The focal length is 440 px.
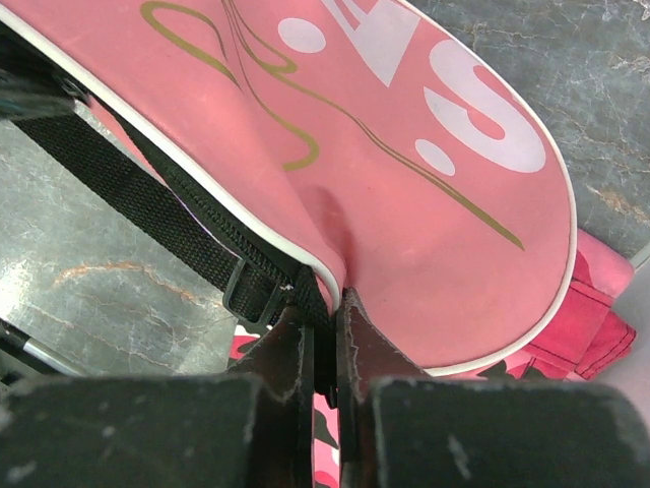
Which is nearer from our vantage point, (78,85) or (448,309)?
(78,85)

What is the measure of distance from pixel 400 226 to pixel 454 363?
0.174 ft

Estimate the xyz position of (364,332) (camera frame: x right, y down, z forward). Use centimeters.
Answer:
(0.9, 2.0, 9.9)

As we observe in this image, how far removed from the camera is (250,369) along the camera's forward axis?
0.080 m

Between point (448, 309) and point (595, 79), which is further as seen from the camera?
point (595, 79)

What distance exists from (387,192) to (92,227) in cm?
27.1

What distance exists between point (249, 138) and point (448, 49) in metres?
0.177

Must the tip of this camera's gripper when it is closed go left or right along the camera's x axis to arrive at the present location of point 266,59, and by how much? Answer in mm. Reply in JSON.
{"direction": "left", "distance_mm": 22}

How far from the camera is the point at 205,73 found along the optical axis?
114 mm

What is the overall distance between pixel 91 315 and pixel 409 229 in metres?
0.311

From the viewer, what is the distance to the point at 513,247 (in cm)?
17.7

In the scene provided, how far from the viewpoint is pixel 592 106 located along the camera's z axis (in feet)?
0.973

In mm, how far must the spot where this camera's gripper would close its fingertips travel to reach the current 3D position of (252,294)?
26

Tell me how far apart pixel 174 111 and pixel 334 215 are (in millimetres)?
58

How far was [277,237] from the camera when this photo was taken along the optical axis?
10.6 centimetres

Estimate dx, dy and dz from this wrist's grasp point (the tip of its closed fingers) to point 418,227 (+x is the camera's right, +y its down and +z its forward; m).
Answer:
(0.033, -0.023, 0.008)

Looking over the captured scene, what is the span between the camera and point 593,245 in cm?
31.2

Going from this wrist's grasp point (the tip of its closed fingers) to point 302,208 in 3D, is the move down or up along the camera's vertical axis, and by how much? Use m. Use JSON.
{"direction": "up", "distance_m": 0.027}

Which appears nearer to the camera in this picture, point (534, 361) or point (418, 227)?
point (418, 227)

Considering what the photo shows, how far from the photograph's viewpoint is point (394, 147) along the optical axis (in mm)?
170

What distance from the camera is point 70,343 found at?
373 millimetres

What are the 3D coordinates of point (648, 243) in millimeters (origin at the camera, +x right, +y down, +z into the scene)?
(246, 0, 326)

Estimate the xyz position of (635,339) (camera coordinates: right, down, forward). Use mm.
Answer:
(244, 75, 337)

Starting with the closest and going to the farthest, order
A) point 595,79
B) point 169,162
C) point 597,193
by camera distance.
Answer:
1. point 169,162
2. point 595,79
3. point 597,193

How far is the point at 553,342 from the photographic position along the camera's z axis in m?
0.318

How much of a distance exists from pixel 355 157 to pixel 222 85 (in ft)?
0.186

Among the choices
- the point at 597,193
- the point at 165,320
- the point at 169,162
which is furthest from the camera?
the point at 165,320
